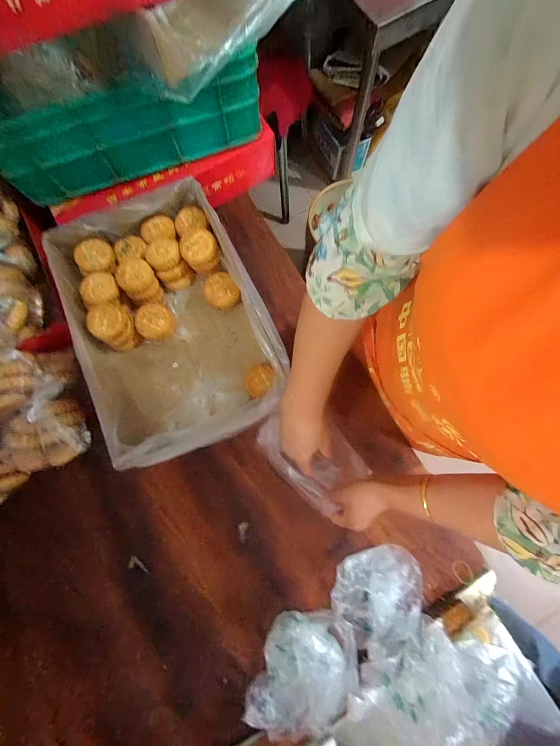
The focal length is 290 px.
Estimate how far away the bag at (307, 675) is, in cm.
51.2
